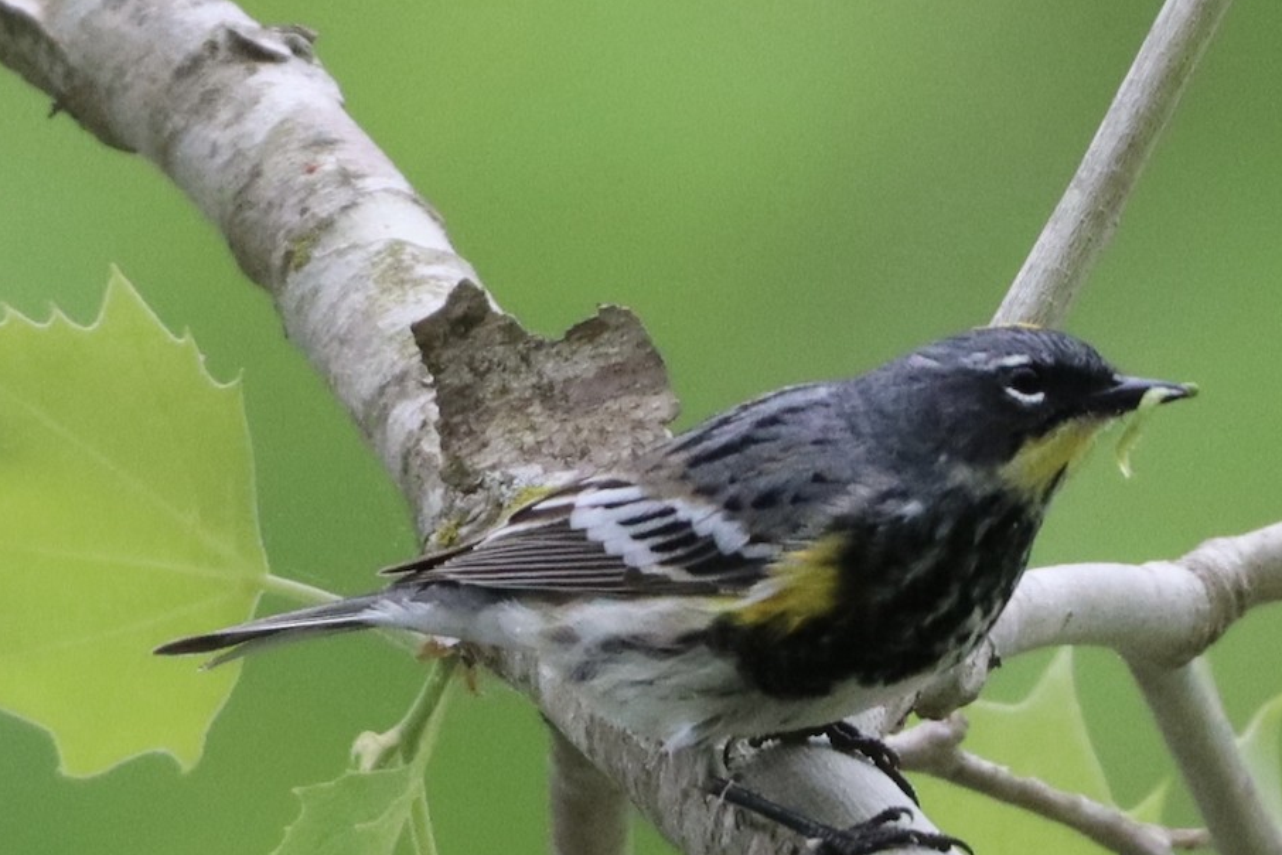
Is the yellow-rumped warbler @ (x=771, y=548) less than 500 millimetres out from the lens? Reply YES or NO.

YES.

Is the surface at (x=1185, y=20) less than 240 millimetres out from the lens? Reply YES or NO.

NO.

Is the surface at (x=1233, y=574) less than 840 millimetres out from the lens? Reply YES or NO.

YES.

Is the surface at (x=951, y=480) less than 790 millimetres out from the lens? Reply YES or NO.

YES.

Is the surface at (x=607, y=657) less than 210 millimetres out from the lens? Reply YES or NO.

NO.

